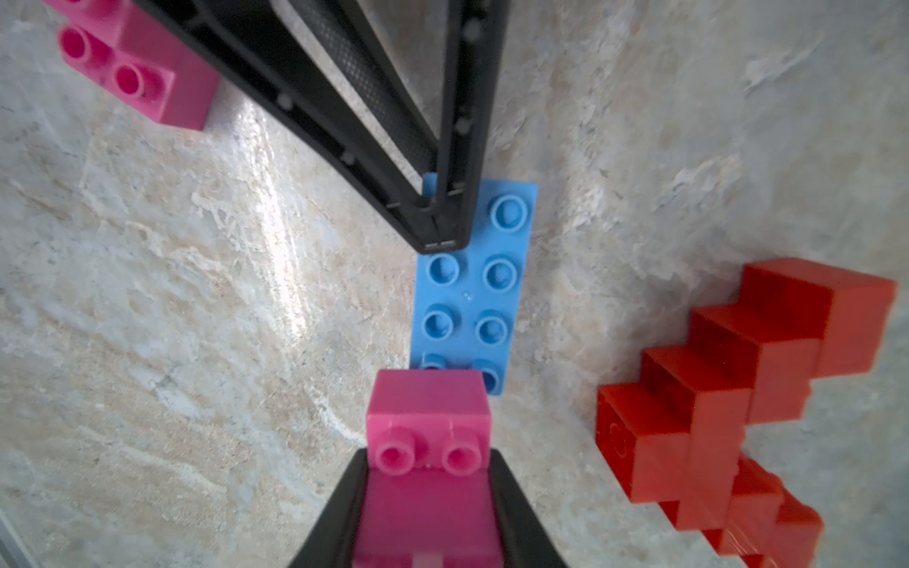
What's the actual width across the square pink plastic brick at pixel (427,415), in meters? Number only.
0.031
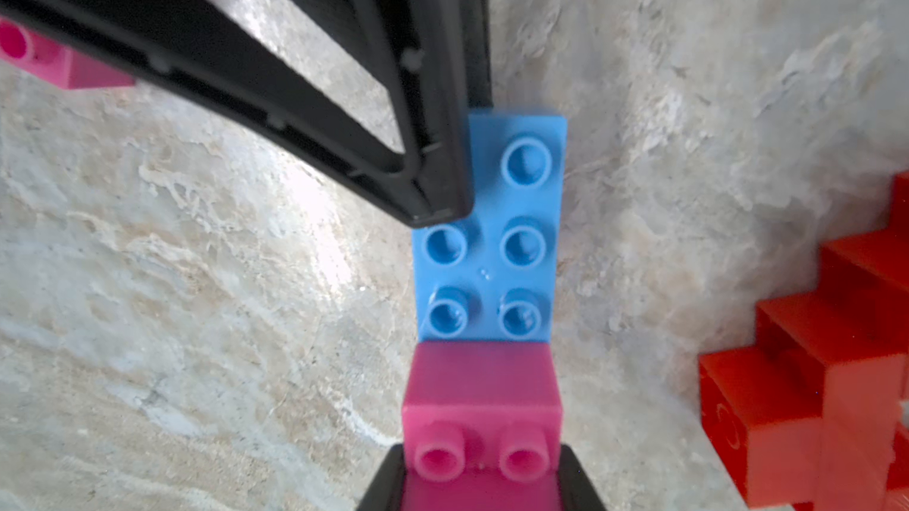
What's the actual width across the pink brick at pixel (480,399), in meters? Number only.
0.031
